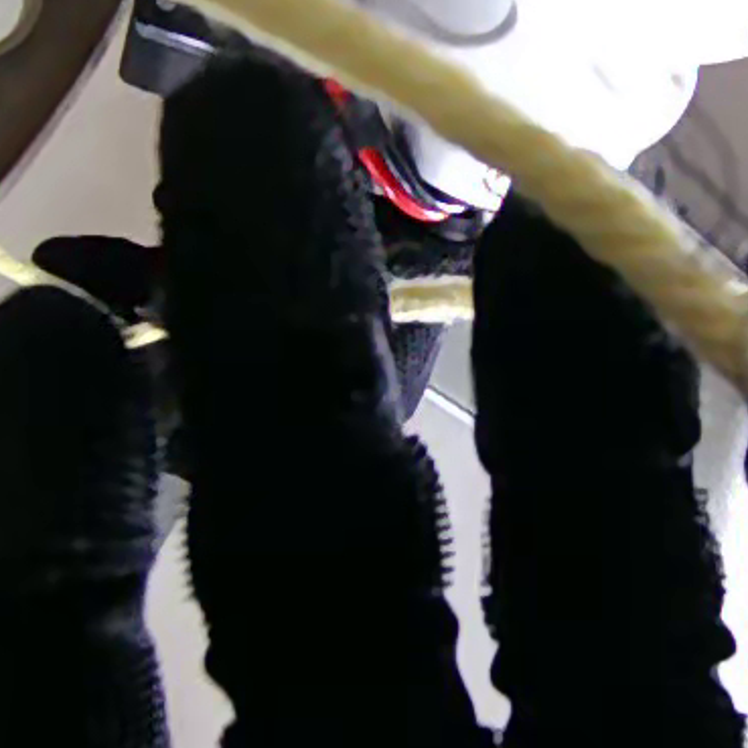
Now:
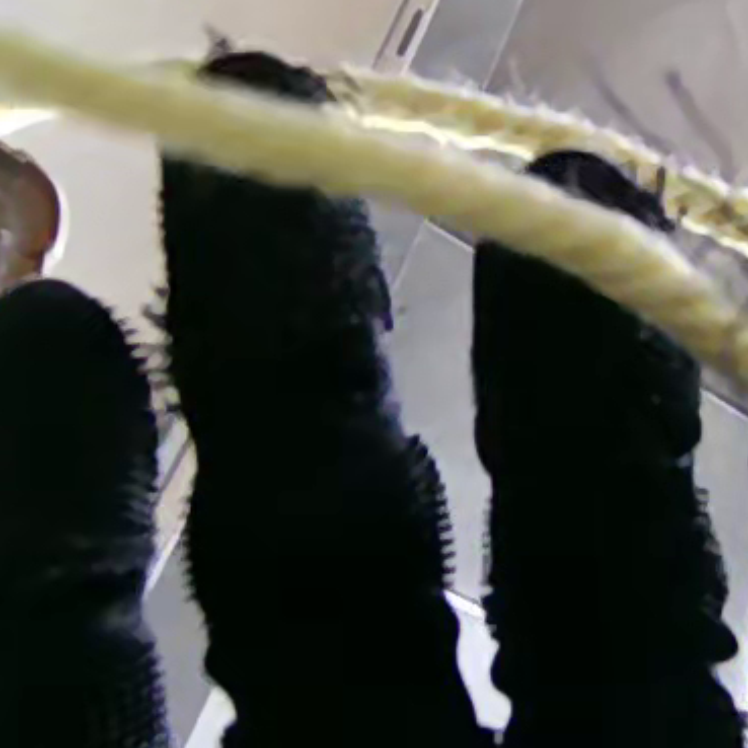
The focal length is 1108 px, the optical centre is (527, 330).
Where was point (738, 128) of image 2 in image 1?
out of view
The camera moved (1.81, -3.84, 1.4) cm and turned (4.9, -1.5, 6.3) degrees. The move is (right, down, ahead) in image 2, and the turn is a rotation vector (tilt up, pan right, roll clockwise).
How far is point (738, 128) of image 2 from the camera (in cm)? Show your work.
In image 1: out of view, so can't triangulate
Estimated depth ≈ 69.1 cm
